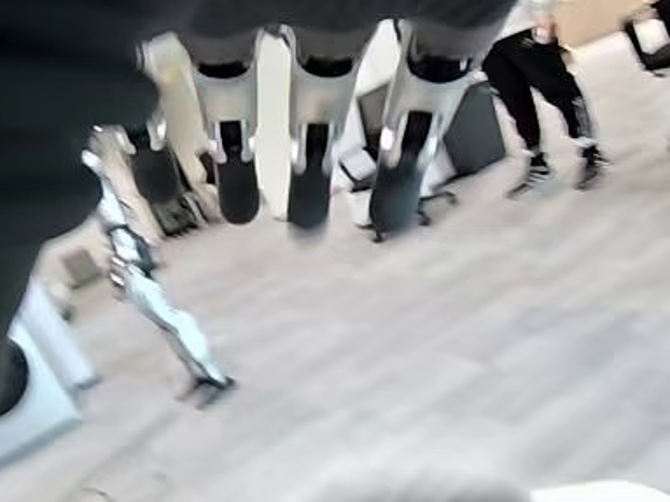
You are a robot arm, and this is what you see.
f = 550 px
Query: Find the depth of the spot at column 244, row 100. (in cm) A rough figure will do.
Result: 14 centimeters
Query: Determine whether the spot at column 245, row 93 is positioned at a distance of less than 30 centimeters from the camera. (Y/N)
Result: Y
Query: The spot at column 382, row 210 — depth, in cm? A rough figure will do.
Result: 18 centimeters
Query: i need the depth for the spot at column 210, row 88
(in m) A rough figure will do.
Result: 0.13 meters
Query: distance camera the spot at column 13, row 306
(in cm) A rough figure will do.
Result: 6 centimeters
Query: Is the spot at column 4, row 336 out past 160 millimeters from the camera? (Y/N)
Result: N
